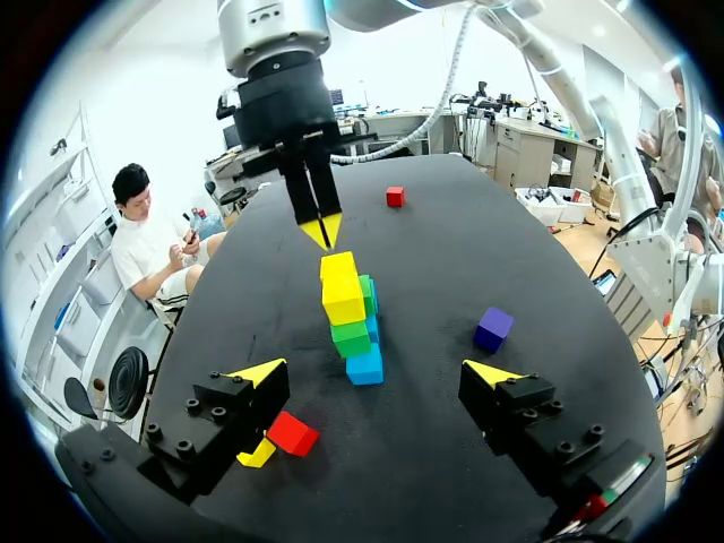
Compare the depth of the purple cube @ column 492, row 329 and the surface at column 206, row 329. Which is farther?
Between the purple cube @ column 492, row 329 and the surface at column 206, row 329, the greater distance from the camera belongs to the surface at column 206, row 329.
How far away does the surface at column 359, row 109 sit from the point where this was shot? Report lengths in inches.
The range from the camera to the surface at column 359, row 109 is 87.9 in.
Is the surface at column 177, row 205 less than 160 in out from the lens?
yep
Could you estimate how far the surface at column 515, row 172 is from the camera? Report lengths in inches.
The camera is separated from the surface at column 515, row 172 by 62.5 in.
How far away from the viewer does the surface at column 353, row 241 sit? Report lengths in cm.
Looking through the camera, the surface at column 353, row 241 is about 39.7 cm away.
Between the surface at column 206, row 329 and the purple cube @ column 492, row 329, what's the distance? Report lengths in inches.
The actual distance between the surface at column 206, row 329 and the purple cube @ column 492, row 329 is close to 15.0 in.
